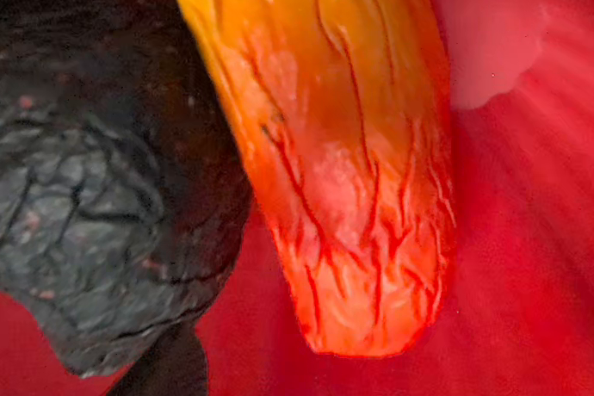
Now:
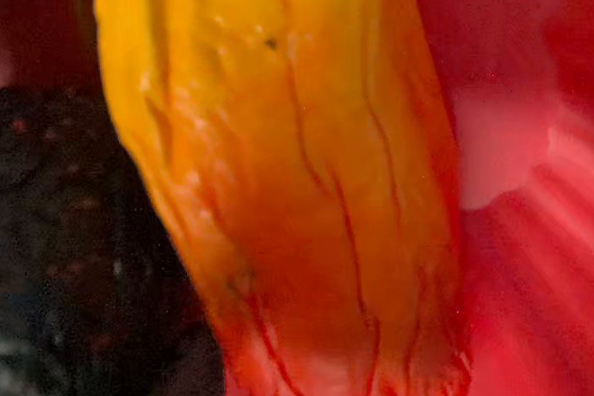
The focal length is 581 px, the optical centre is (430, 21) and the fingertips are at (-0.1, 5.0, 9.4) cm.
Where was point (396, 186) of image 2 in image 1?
[390, 50]
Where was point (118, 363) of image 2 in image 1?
[190, 168]
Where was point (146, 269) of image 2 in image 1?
[210, 108]
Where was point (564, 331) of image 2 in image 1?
[550, 206]
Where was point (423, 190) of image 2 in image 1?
[412, 59]
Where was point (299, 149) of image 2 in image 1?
[315, 16]
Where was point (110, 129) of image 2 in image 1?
[177, 7]
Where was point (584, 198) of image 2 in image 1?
[568, 94]
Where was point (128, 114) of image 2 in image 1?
out of view
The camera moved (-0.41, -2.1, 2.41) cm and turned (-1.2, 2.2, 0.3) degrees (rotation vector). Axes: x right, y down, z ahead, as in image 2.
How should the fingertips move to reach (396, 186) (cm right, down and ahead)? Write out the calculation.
Match in image 1: (390, 50)
Lens distortion: small
With the camera's turn undone = (390, 50) rotated by (1.2, -2.2, -0.3) degrees = (368, 38)
Shift in y = 38 - 186 = -148 px
Pixels from centre = 38 - 21 = 17 px
Depth = (focal length * move down - pixels from centre * move ahead) / shift = (581 * (-2.1) - 17 * 2.41) / (-148) = (-1220.1 - 40.97) / (-148) = -1261.07 / (-148) = 8.5 cm
Right of the camera = (x - centre x) * depth / focal length = (396 - 430) * 8.5 / 581 = -0.5 cm
Down from the camera = (y - centre y) * depth / focal length = (186 - 21) * 8.5 / 581 = 2.4 cm
Offset = (right, down, depth) - fingertips = (-0.5, 2.4, 8.5) - (-0.1, 5.0, 9.4) = (-0.4, -2.6, -0.9) cm
Would the fingertips close on that exact spot? no
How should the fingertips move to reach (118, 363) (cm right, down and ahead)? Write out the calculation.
Match in image 1: (190, 168)
Lens distortion: small
With the camera's turn undone = (190, 168) rotated by (1.2, -2.2, -0.3) degrees = (166, 159)
Shift in y = 159 - 363 = -204 px
Pixels from centre = 159 - 21 = 138 px
Depth = (focal length * move down - pixels from centre * move ahead) / shift = (581 * (-2.1) - 138 * 2.41) / (-204) = (-1220.1 - 332.58) / (-204) = -1552.68 / (-204) = 7.6 cm
Right of the camera: about -4.1 cm
Down from the camera: about 4.2 cm
Offset = (right, down, depth) - fingertips = (-4.1, 4.2, 7.6) - (-0.1, 5.0, 9.4) = (-4.0, -0.8, -1.8) cm
Would the fingertips close on that exact spot? maybe
